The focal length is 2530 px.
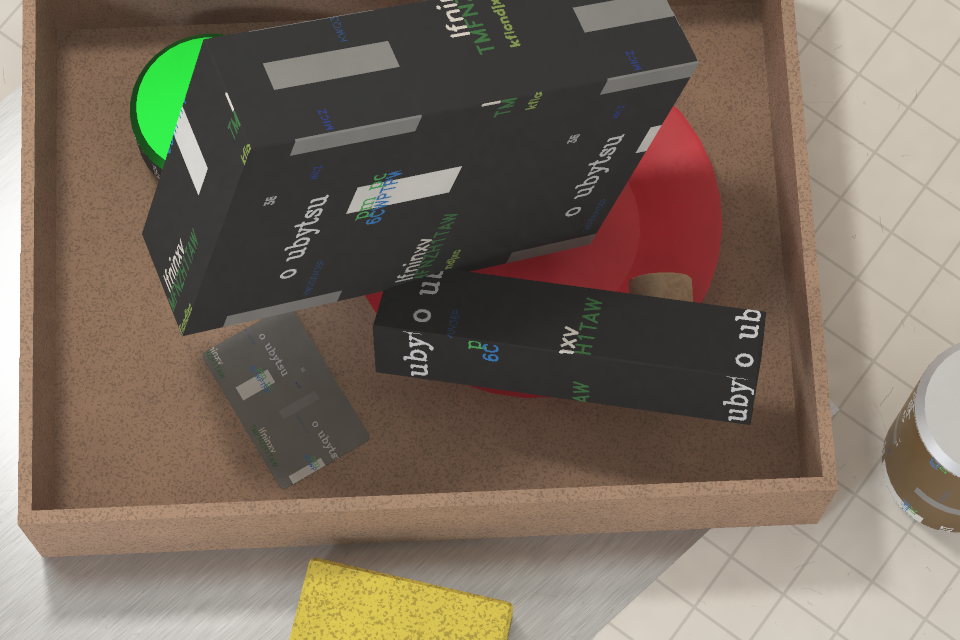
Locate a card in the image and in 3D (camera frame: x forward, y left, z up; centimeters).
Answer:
(286, 397), at (132.4, 10.1, -4.1)

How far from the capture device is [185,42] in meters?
1.347

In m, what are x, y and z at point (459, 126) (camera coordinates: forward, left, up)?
(1.142, 0.009, 0.087)

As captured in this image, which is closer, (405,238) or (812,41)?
(405,238)

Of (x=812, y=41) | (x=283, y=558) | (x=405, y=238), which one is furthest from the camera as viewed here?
(x=812, y=41)

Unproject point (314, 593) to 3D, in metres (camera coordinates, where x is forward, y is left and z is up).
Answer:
(1.269, 0.083, -0.137)

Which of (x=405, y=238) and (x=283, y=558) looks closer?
(x=405, y=238)

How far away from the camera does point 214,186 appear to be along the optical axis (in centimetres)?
113.5

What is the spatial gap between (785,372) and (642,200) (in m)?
0.120

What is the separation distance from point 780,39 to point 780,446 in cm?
21.2

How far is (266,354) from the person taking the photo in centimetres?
133.1

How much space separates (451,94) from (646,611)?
0.315 metres

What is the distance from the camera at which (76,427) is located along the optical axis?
1319 millimetres

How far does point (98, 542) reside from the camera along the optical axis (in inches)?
50.19

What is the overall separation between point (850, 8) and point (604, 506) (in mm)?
334

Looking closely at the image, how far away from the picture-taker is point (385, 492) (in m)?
1.310

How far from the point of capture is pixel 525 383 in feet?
4.131

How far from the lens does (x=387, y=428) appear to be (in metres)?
1.320
